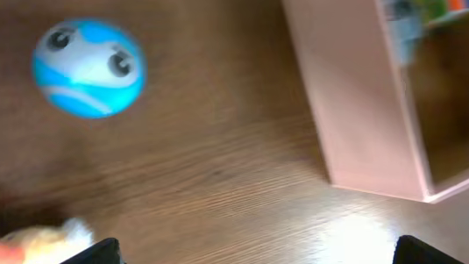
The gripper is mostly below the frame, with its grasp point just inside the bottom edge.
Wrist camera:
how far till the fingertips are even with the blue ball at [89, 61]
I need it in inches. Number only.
3

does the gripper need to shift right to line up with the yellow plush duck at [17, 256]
no

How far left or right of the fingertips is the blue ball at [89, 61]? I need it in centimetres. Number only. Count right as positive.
-9

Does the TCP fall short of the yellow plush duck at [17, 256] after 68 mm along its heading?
no

